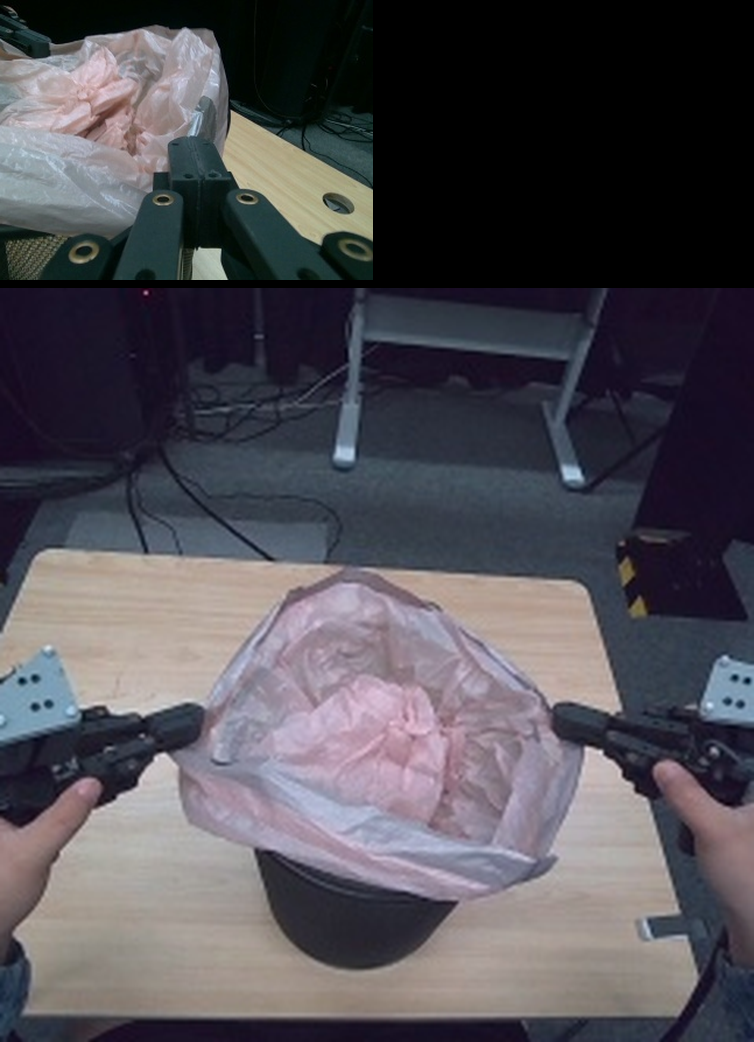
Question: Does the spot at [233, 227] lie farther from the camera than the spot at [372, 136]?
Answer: no

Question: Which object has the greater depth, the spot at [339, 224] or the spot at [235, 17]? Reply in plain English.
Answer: The more distant is the spot at [235, 17].

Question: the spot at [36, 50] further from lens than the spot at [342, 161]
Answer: no

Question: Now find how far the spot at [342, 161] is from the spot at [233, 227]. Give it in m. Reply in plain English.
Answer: I'd say 1.78 m.

